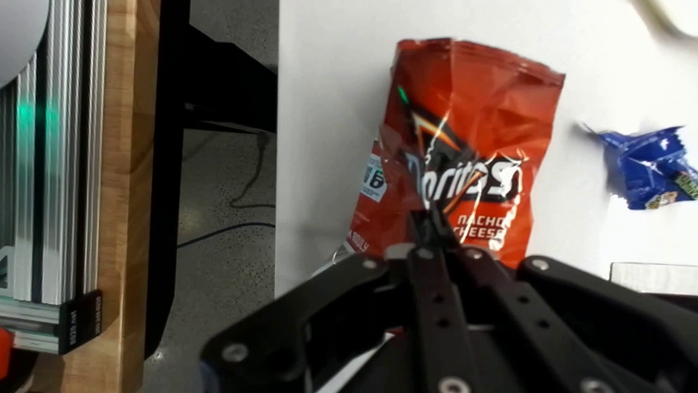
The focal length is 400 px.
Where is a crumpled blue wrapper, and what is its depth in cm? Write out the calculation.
Location: (645, 168)
Endpoints: (644, 133), (649, 208)
Size in the image = √((649 − 644)² + (208 − 133)²) = 75 px
True size ≈ 4.2 cm
Distance from the camera = focal length × true size ÷ size in the image = 400 × 4.2 ÷ 75 = 22.4 cm
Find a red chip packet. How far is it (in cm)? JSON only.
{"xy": [491, 131], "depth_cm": 16.3}
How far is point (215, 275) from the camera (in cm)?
122.7
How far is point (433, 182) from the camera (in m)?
0.156
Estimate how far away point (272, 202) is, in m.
1.198
